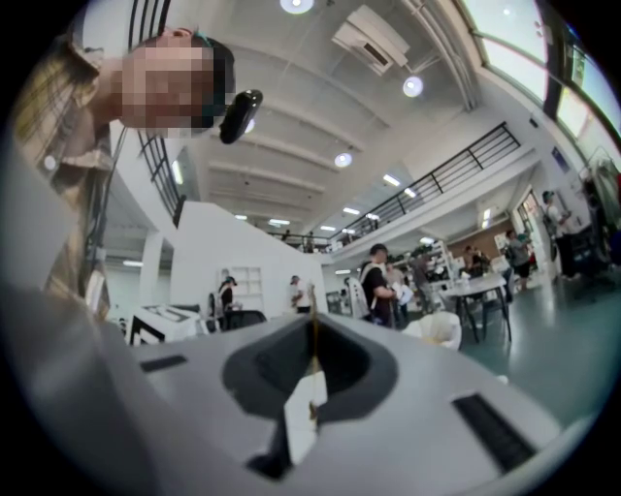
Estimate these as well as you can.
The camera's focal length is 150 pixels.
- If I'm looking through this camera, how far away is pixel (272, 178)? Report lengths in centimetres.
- ~575.0 cm
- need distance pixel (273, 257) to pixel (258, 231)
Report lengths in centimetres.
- ~81.3 cm
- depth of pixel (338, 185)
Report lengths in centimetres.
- ~636.7 cm
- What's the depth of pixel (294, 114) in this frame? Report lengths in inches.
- ~139.3 in
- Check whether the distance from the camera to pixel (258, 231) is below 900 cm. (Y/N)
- Y
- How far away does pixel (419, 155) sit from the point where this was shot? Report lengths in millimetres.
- ~3401 mm
